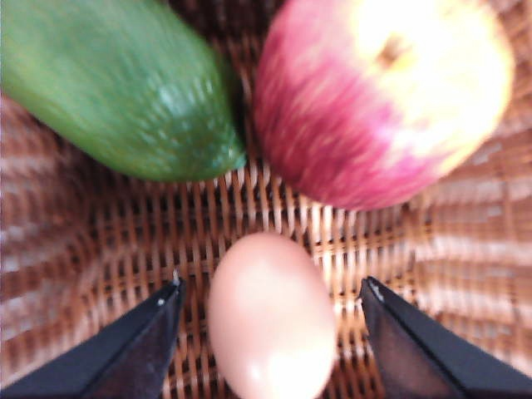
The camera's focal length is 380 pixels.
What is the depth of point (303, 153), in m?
0.100
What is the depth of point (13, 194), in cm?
11.7
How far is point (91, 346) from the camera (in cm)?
8.4
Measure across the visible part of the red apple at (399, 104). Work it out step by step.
Physical size ≈ 6.7 cm
Edge pixels: (254, 104), (506, 104)
Size in pixels = 506 - 254 = 252 px
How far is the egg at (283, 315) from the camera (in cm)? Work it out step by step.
Physical size ≈ 4.2 cm
Edge pixels: (207, 315), (333, 315)
Size in pixels = 333 - 207 = 126 px
Distance = focal length · physical size / size in pixels = 380 · 4.2 / 126 = 12.7 cm
